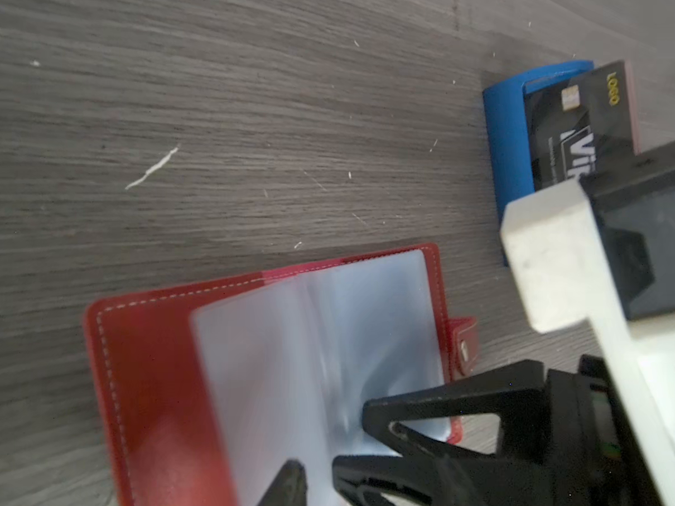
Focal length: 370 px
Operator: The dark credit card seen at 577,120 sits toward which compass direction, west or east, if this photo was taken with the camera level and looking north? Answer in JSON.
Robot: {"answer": "east"}
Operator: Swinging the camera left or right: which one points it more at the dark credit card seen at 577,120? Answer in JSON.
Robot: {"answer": "right"}
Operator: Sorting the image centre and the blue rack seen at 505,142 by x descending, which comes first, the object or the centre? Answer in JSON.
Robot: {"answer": "the object"}
